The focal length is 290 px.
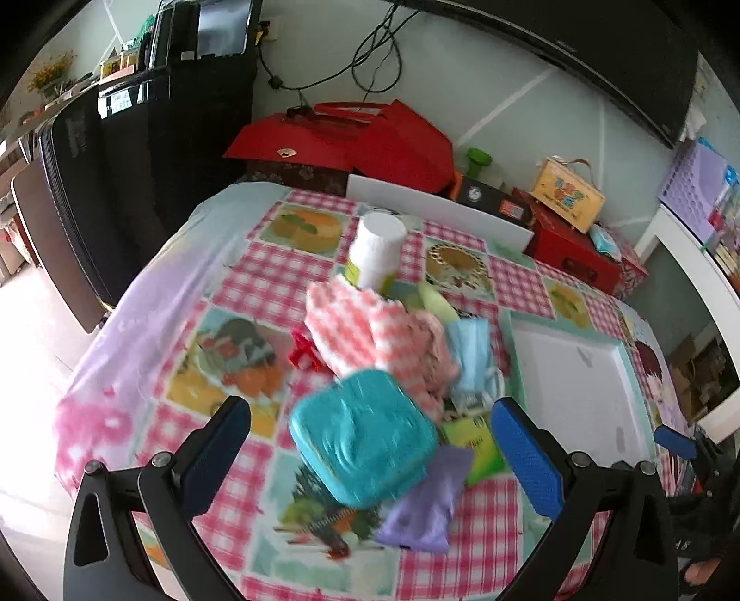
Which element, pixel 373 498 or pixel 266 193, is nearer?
pixel 373 498

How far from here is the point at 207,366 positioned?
0.806 feet

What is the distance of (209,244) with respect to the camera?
1.149 ft

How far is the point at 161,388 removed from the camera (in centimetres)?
21.8

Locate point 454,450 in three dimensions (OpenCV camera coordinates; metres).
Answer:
(0.076, 0.116, 0.223)

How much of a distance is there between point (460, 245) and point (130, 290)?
20.39 inches

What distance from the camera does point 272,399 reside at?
0.25 meters

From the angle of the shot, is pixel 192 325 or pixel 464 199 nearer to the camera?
pixel 192 325

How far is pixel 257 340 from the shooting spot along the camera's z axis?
279 mm

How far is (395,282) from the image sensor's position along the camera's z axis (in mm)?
382

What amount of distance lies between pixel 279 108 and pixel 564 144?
0.86m

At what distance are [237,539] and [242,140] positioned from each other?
71.9 centimetres

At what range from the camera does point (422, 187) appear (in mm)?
513

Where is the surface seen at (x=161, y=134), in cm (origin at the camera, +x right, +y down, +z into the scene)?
(-43.0, -38.1, 37.6)

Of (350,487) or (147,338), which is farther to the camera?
(147,338)

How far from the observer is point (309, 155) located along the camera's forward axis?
1.712ft

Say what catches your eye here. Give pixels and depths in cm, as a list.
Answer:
- pink-and-white zigzag cloth [342, 324]: 26.2 cm
- blue face mask [472, 356]: 25.7 cm
- purple packet [426, 504]: 19.6 cm
- hard teal heart box [361, 439]: 15.8 cm
- white pill bottle [375, 250]: 28.2 cm

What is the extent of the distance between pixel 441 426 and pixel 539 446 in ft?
0.60
